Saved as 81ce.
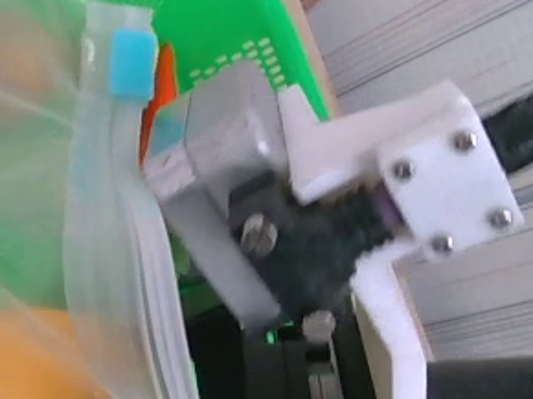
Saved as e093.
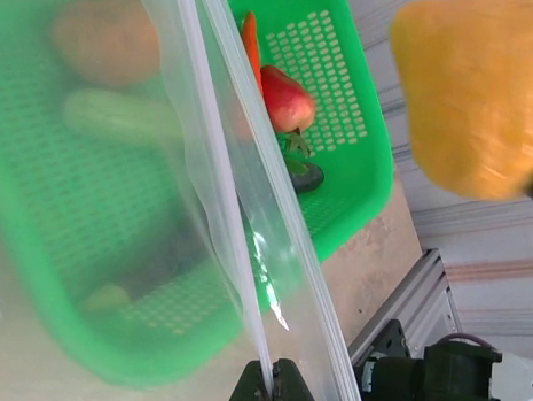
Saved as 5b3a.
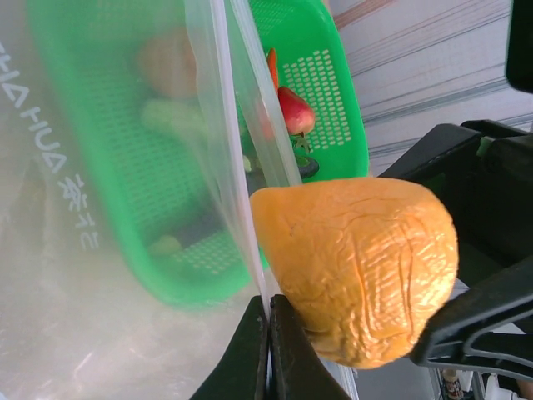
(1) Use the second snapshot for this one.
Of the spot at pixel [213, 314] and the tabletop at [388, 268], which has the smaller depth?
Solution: spot at pixel [213, 314]
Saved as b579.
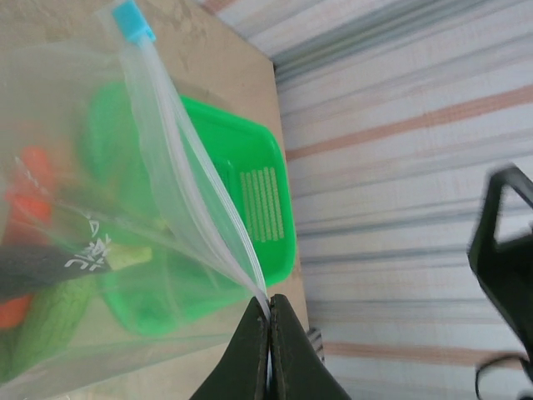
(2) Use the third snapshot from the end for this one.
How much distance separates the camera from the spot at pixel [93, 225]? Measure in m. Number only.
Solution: 0.313
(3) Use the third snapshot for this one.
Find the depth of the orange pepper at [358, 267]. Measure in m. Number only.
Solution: 0.085
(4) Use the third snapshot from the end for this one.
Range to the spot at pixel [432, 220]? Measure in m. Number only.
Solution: 0.757
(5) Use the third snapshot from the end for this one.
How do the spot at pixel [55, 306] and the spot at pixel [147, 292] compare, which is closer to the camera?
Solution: spot at pixel [55, 306]
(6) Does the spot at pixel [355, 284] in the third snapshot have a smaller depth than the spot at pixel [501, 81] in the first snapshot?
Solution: Yes
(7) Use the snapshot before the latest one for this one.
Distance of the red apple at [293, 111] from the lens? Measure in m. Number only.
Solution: 0.438
